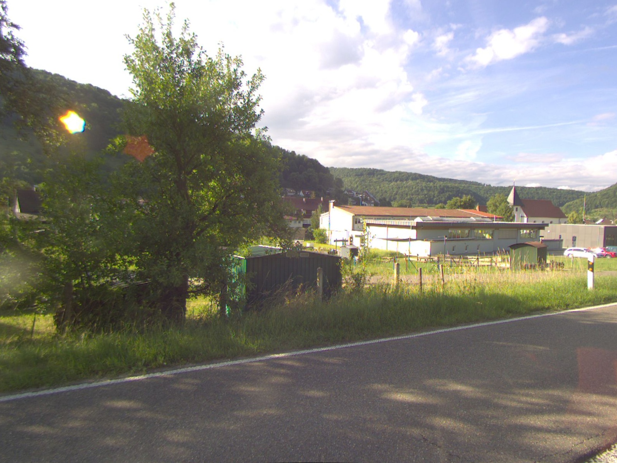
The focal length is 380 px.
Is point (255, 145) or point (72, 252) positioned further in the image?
point (255, 145)

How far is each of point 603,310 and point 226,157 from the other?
789 centimetres

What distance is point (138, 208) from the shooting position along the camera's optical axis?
689 centimetres

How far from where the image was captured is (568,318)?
22.4ft

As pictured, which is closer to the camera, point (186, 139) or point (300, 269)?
point (186, 139)

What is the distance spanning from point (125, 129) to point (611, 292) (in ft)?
37.7

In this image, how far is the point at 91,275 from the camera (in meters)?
6.45

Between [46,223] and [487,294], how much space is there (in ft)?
27.9

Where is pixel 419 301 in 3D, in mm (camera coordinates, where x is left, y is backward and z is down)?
(-2028, -6875, 1219)

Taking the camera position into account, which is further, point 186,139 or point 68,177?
point 186,139

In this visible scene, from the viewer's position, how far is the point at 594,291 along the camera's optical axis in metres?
9.22

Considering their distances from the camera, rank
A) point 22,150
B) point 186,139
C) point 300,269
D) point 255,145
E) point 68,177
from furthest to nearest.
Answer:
point 300,269 → point 255,145 → point 186,139 → point 68,177 → point 22,150

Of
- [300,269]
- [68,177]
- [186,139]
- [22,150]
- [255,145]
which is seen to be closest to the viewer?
[22,150]

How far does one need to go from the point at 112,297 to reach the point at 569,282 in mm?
10913

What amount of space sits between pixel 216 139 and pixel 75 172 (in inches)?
96.1

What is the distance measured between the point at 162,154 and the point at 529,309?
7.81m

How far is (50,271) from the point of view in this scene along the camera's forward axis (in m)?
6.38

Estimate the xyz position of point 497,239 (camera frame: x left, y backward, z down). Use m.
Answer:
(-33.25, -66.50, 1.40)

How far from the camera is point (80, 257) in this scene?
6.14 m

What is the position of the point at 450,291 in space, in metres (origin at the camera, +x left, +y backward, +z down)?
(-2.96, -7.90, 1.20)

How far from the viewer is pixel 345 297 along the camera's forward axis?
800cm

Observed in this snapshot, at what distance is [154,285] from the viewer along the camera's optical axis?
605cm

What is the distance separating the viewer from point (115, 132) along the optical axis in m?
6.38
